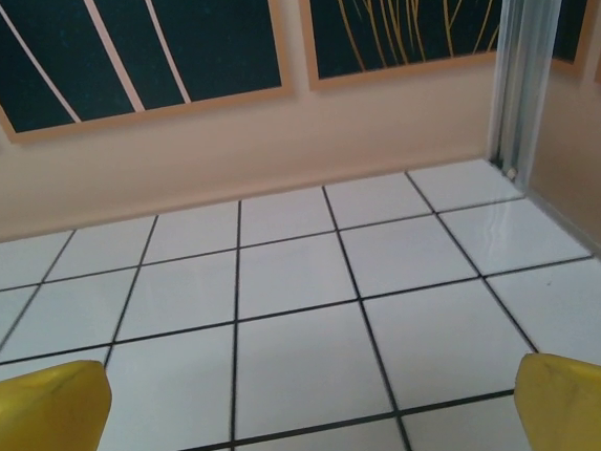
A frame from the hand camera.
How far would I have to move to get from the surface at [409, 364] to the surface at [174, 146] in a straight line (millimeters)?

366

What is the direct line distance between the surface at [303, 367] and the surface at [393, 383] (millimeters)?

61

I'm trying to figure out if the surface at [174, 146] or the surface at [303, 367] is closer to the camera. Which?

surface at [303, 367]

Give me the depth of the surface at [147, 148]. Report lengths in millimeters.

494

